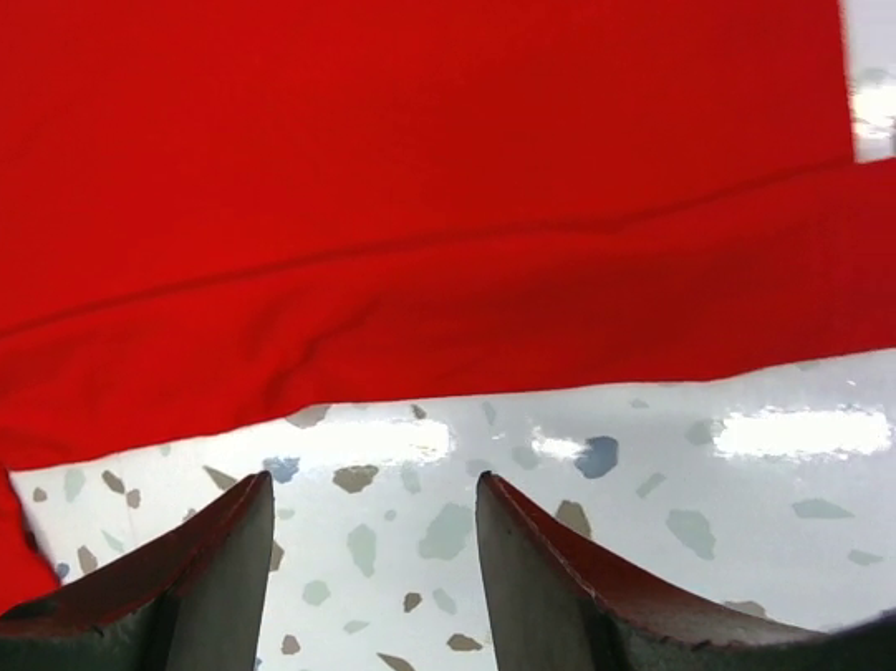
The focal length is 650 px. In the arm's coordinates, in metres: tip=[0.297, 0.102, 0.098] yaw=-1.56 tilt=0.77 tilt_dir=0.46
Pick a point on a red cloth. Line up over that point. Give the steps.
Red cloth: pixel (131, 224)
Where the gripper would land: (470, 413)
Error right in the image ≈ -0.137 m
Error up in the image ≈ 0.066 m
Image right, in the arm's axes = (cos(yaw), sin(yaw)) = (cos(-1.56), sin(-1.56)) = (0.011, -1.000)
Image up, in the arm's axes = (-sin(yaw), cos(yaw)) = (1.000, 0.011)
Move = error right × image right + error up × image up = -0.137 × (0.011, -1.000) + 0.066 × (1.000, 0.011) = (0.064, 0.138) m
New position = tip + move = (0.297, 0.102) + (0.064, 0.138) = (0.361, 0.240) m
Distance to move = √(0.064² + 0.138²) = 0.152 m
Already lined up (within 0.02 m)? 0.152 ≥ 0.02, so no
